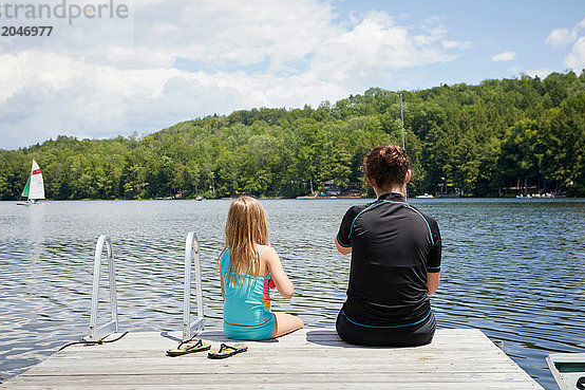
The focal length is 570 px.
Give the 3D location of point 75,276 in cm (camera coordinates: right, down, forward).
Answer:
(-573, 215, 1517)

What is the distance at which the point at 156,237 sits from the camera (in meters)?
27.5

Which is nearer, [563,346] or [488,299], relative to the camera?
[563,346]

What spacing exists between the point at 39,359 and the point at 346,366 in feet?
17.0

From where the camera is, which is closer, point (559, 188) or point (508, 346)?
point (508, 346)

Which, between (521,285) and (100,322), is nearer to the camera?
(100,322)

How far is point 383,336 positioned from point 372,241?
0.79 m

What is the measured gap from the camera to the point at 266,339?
4776 millimetres

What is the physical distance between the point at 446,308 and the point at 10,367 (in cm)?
739

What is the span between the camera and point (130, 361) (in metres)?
4.32

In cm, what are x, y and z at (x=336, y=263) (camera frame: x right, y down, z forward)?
(131, 205, 1717)

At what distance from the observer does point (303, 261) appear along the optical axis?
1778 cm

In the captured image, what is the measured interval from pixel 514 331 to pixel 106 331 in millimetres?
6357

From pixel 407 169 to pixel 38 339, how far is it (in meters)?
6.81

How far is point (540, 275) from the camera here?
47.3 feet

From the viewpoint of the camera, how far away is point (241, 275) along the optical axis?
15.2 ft

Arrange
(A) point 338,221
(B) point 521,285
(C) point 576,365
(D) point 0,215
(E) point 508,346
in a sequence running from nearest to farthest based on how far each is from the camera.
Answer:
(C) point 576,365 → (E) point 508,346 → (B) point 521,285 → (A) point 338,221 → (D) point 0,215

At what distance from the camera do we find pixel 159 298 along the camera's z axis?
1198 cm

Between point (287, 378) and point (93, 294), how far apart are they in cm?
216

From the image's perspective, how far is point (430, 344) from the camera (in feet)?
15.0

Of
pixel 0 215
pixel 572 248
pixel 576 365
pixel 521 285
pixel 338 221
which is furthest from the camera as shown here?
pixel 0 215

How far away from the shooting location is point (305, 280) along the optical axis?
46.3ft

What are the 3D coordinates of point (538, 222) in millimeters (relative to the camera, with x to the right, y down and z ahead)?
(13895, 1555, 32546)
